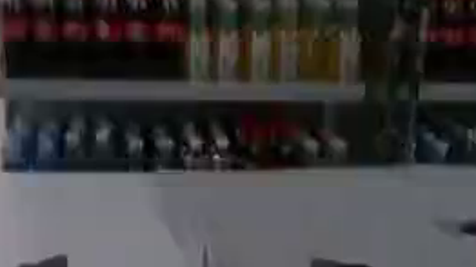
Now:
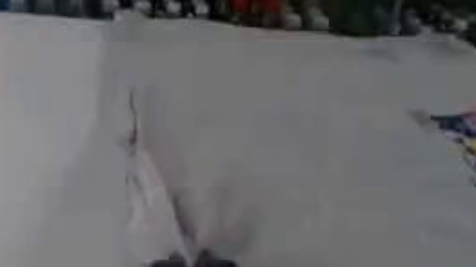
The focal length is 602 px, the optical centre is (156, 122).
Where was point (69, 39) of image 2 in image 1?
[120, 193]
